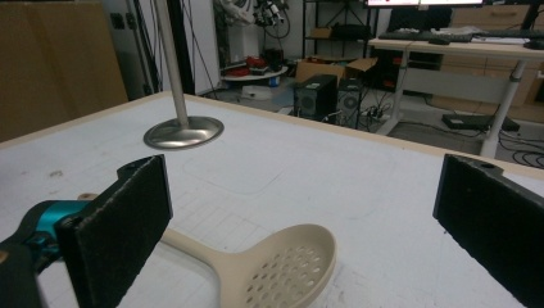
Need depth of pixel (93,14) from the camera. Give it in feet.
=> 5.5ft
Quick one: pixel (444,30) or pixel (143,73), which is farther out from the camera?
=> pixel (143,73)
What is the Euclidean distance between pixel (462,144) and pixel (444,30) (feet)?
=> 2.4ft
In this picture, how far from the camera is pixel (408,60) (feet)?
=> 5.9ft
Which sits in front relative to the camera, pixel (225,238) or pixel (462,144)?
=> pixel (225,238)
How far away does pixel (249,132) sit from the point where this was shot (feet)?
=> 1.7ft
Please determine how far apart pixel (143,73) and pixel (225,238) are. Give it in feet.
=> 7.5ft
